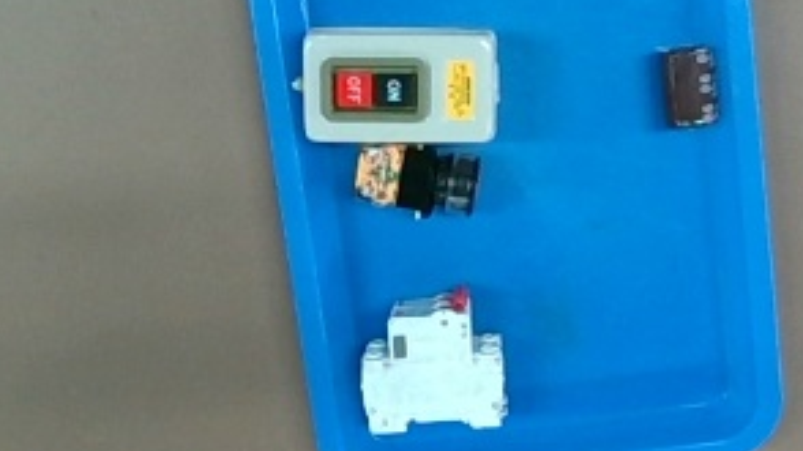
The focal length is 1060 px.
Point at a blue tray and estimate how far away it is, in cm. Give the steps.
Pixel: (615, 239)
Opposite edges: (283, 213), (761, 156)
Apparent span = sqrt((761 - 283)^2 + (213 - 156)^2) = 481 px
Physical span ≈ 26.2 cm
Distance from the camera = focal length * physical span / apparent span = 1060 * 26.2 / 481 = 57.7 cm
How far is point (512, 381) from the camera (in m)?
0.625
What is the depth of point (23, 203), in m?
0.606
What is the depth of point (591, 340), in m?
0.621
